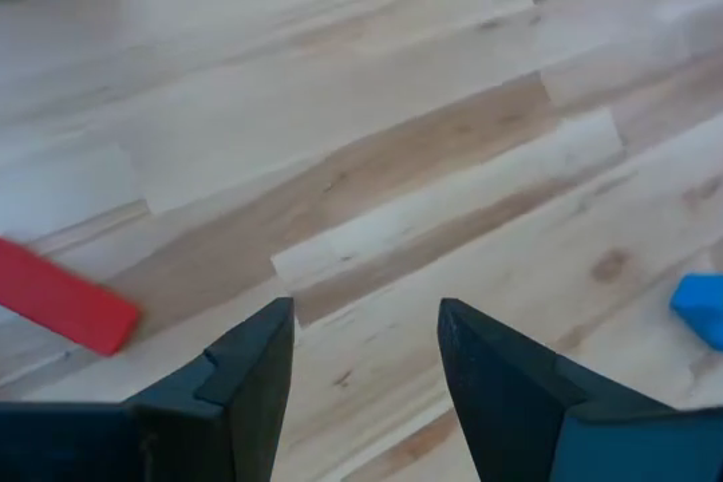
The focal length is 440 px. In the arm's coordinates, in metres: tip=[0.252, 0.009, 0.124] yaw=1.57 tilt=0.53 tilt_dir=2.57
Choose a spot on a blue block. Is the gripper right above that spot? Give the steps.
Blue block: at (719, 311)
Where the gripper would land: (278, 301)
Offset right in the image ≈ 0.313 m
Offset up in the image ≈ -0.012 m
Image right, in the arm's axes = (cos(yaw), sin(yaw)) = (cos(1.57), sin(1.57)) = (0.001, 1.000)
Image up, in the arm's axes = (-sin(yaw), cos(yaw)) = (-1.000, 0.001)
Move = offset right · image right + offset up · image up = 0.313 · (0.001, 1.000) + (-0.012) · (-1.000, 0.001) = (0.012, 0.313) m
New position = tip + move = (0.252, 0.009) + (0.012, 0.313) = (0.264, 0.322) m
Distance to move = √(0.012² + 0.313²) = 0.313 m
Lined up (within 0.02 m)? 0.313 ≥ 0.02, so no
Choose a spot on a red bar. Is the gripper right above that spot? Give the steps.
Red bar: at (43, 295)
Where the gripper would land: (278, 301)
Offset right in the image ≈ -0.111 m
Offset up in the image ≈ 0.005 m
Image right, in the arm's axes = (cos(yaw), sin(yaw)) = (cos(1.57), sin(1.57)) = (0.001, 1.000)
Image up, in the arm's axes = (-sin(yaw), cos(yaw)) = (-1.000, 0.001)
Move = offset right · image right + offset up · image up = -0.111 · (0.001, 1.000) + 0.005 · (-1.000, 0.001) = (-0.005, -0.111) m
New position = tip + move = (0.252, 0.009) + (-0.005, -0.111) = (0.247, -0.102) m
Distance to move = √((-0.005)² + (-0.111)²) = 0.111 m
Lined up (within 0.02 m)? 0.111 ≥ 0.02, so no
